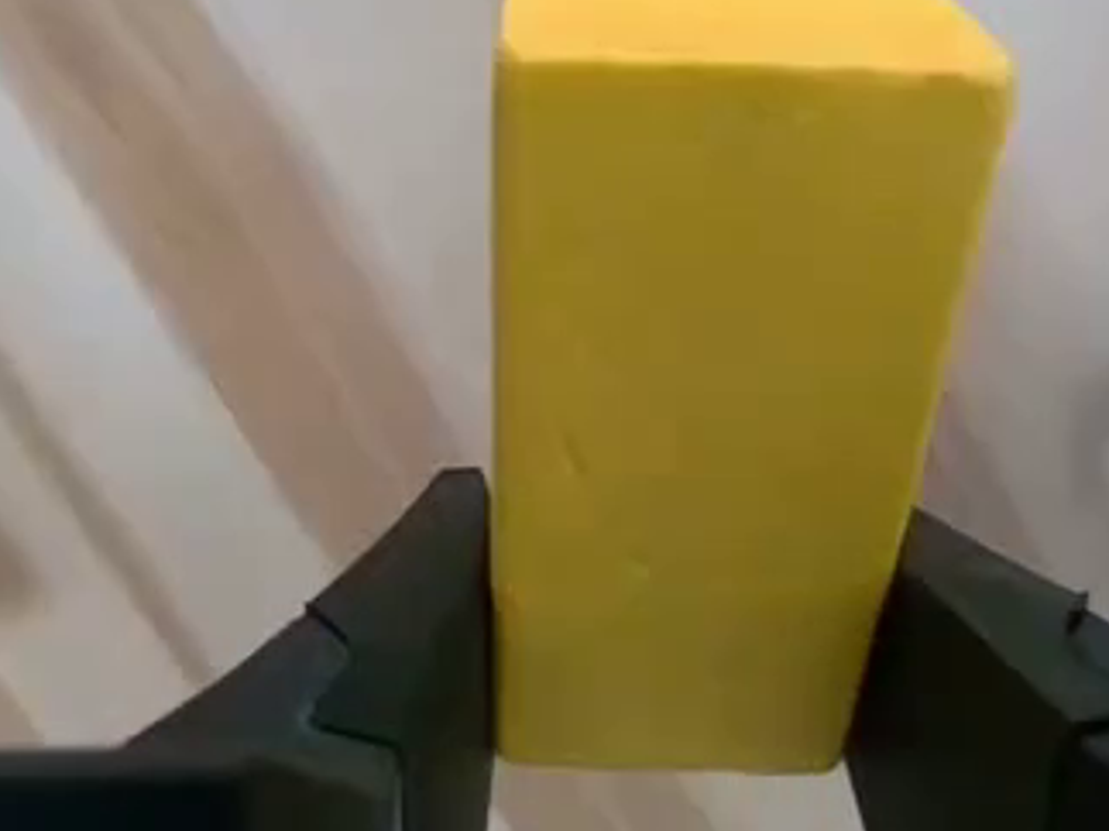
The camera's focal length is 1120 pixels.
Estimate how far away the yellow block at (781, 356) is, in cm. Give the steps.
Actual size ~ 2.9 cm
Endpoints: (495, 351), (941, 360)
Apparent size = sqrt((941 - 495)**2 + (360 - 351)**2) = 446 px
Distance from the camera = focal length * actual size / apparent size = 1120 * 2.9 / 446 = 7.3 cm
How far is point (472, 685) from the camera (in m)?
0.082
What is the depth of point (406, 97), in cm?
17.4
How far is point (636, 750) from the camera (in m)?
0.092
